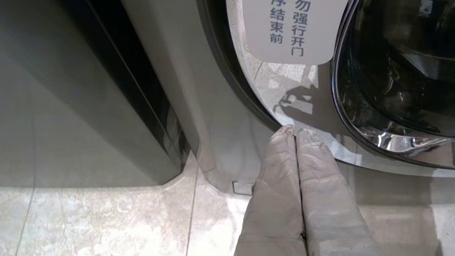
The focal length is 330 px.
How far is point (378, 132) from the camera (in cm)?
32.2
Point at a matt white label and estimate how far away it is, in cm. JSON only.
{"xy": [289, 19], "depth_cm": 17.4}
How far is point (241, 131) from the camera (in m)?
0.348
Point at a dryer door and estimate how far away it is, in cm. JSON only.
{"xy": [448, 75], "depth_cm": 25.1}
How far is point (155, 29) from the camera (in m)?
0.213
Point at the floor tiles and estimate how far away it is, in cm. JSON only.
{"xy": [91, 249], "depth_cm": 67.3}
